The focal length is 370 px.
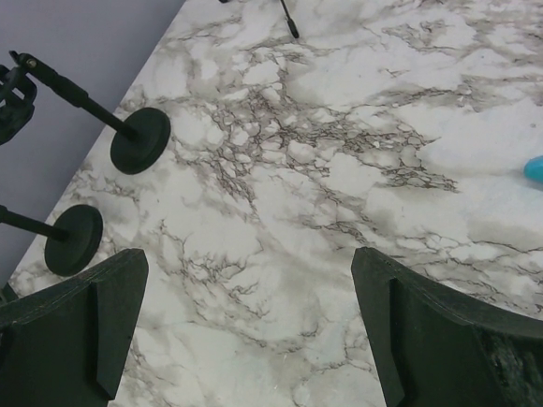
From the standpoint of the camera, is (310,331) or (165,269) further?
(165,269)

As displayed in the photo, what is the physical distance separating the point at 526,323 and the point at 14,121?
454mm

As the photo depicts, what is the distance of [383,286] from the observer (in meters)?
0.114

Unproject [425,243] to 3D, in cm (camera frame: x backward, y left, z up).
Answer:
(-31.7, -13.2, -3.5)

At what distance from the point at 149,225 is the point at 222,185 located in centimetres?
11.8

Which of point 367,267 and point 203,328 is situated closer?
point 367,267

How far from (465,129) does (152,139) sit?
396mm

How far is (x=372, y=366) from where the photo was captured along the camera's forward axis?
0.981 ft

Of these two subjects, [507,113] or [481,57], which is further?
[481,57]

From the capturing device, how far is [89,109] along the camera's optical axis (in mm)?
472

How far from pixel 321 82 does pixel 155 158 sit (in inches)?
9.96

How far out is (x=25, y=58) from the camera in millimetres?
400

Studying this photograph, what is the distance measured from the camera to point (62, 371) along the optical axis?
0.086 metres

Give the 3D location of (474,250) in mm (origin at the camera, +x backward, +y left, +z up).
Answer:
(-298, -164, -38)

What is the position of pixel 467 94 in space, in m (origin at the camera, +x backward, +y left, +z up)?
(-0.352, -0.186, 0.104)

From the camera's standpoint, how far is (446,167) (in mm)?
334

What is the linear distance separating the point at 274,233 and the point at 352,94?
0.580 ft

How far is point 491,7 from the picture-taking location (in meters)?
0.376

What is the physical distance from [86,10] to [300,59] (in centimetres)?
38.1

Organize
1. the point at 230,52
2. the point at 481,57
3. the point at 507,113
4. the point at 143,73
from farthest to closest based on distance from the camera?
the point at 143,73 → the point at 230,52 → the point at 481,57 → the point at 507,113

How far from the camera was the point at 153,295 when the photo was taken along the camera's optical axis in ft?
1.421

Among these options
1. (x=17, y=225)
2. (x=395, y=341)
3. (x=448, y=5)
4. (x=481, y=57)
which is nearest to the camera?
(x=395, y=341)

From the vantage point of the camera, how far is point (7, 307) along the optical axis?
8.7 centimetres
